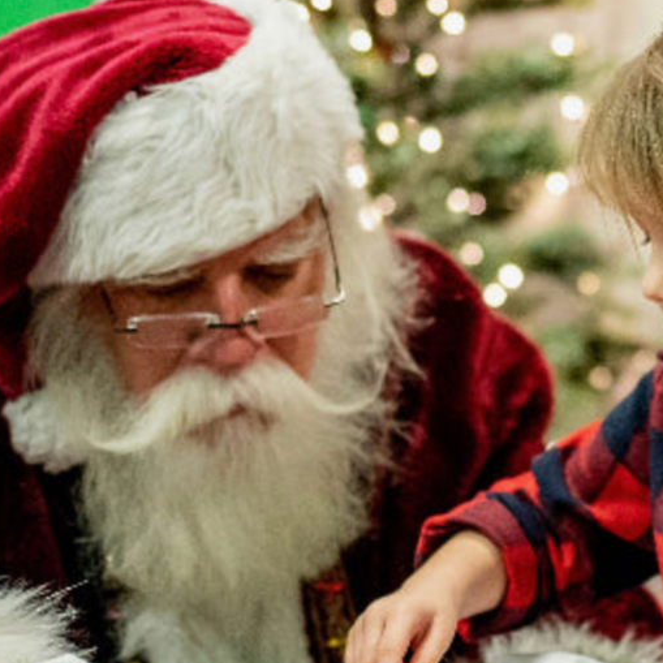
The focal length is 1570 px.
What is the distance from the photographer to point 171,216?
1.51m

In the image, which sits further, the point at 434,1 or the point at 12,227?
the point at 434,1

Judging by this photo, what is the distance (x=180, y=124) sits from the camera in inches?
60.1

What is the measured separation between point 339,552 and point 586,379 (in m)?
1.98

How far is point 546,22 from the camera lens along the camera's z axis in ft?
14.8

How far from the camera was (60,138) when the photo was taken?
58.4 inches

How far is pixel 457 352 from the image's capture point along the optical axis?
180cm

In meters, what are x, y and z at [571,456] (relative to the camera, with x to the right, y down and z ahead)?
(0.22, 0.11, 1.42)

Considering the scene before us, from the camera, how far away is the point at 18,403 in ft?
5.24

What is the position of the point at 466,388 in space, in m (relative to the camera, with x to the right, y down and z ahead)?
(0.15, 0.06, 1.76)

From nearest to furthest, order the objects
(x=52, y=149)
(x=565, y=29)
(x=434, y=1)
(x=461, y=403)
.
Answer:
(x=52, y=149)
(x=461, y=403)
(x=434, y=1)
(x=565, y=29)

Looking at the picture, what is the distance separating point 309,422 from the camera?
1669mm

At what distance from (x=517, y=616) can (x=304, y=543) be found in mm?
396

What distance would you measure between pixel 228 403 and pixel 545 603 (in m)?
0.40

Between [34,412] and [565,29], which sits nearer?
[34,412]

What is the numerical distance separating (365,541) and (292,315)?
29 centimetres

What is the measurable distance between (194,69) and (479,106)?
190 cm

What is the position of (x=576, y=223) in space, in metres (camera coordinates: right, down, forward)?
(0.63, -0.28, 4.02)

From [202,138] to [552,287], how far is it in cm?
270

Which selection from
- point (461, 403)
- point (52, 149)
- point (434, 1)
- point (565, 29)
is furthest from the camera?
point (565, 29)

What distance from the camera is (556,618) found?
152 cm

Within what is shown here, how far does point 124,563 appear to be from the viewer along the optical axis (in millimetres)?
1639
